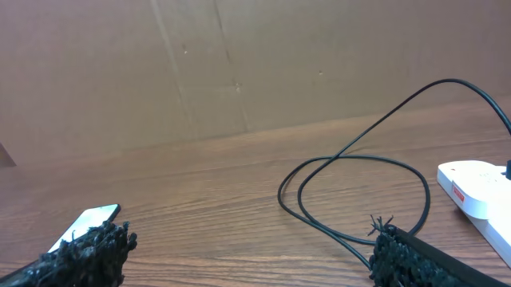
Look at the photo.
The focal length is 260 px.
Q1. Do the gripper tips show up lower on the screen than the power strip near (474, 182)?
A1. yes

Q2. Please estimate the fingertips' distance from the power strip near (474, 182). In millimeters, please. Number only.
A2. 285

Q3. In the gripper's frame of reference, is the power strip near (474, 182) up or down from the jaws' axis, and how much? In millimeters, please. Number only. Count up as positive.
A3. -77

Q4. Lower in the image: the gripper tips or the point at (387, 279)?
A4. the point at (387, 279)

